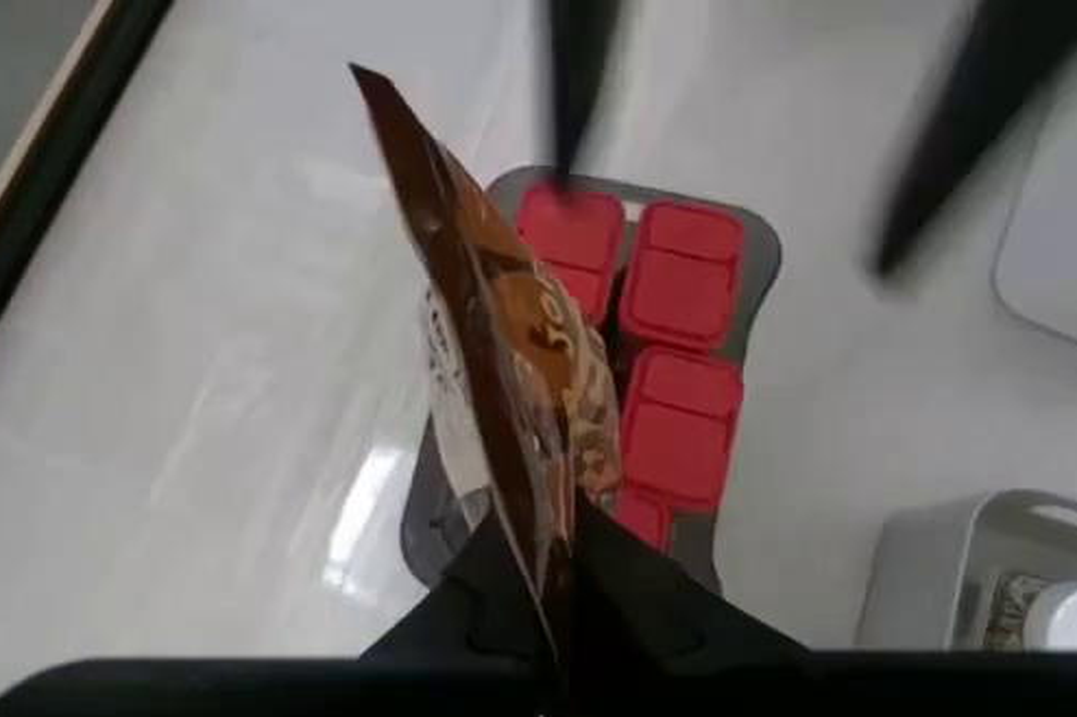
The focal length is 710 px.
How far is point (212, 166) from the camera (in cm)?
41.6
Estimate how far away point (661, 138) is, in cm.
41.5
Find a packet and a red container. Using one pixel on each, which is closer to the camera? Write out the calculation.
Packet: pixel (480, 275), depth ≈ 7.5 cm
Red container: pixel (685, 389), depth ≈ 29.7 cm
Compare the depths: 7.5 < 29.7
Answer: packet
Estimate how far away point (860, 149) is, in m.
0.412
